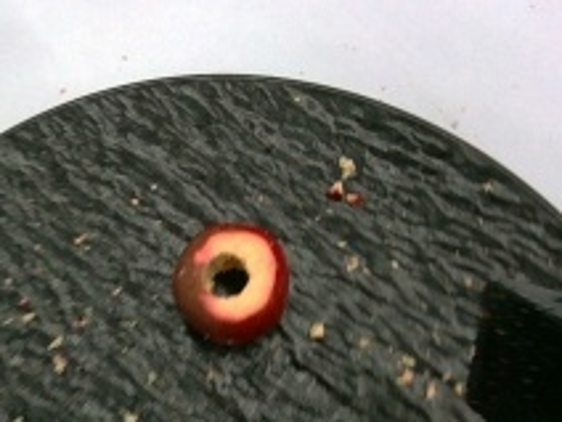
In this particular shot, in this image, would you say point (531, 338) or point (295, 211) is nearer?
point (531, 338)

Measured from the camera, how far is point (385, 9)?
0.207 meters

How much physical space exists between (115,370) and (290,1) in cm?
13.8

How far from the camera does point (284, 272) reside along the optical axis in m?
0.139

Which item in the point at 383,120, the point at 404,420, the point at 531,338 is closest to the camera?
the point at 531,338

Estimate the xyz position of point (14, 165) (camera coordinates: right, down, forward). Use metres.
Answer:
(-0.074, -0.013, 0.151)

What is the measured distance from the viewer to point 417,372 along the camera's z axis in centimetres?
14.5

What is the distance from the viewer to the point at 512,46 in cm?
20.3

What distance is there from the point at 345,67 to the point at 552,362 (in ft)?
0.433

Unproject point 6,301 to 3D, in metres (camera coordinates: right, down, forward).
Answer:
(-0.073, 0.024, 0.143)

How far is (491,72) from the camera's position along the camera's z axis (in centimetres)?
19.8

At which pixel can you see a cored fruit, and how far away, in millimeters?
(229, 282), 139 millimeters

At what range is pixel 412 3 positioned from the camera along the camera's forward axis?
8.21 inches

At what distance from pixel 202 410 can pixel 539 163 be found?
12.1cm

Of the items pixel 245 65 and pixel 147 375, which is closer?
pixel 147 375

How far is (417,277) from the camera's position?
0.502ft

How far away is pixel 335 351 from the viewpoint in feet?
0.482

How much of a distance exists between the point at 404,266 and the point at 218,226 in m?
0.049
